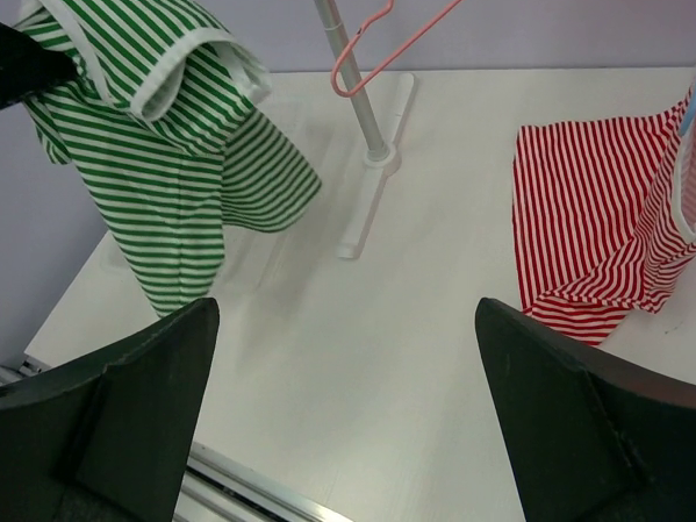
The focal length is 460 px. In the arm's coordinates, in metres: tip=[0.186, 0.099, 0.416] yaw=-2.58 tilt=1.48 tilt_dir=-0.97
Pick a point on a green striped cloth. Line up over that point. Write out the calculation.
Green striped cloth: at (166, 138)
Where the gripper would land: (480, 476)
Offset right in the picture: about -0.182 m
Offset up in the picture: about 0.216 m
Picture right, in the arm's axes = (cos(yaw), sin(yaw)) = (cos(-2.58), sin(-2.58)) = (-0.846, -0.533)
Picture up, in the arm's axes = (-sin(yaw), cos(yaw)) = (0.533, -0.846)
Move = offset right * picture right + offset up * picture up = -0.182 * (-0.846, -0.533) + 0.216 * (0.533, -0.846) = (0.269, -0.086) m
New position = tip + move = (0.186, 0.099) + (0.269, -0.086) = (0.455, 0.013) m
Length of the move = sqrt(0.269^2 + (-0.086)^2) = 0.282 m
Lined up before moving (within 0.02 m)? 0.282 >= 0.02, so no
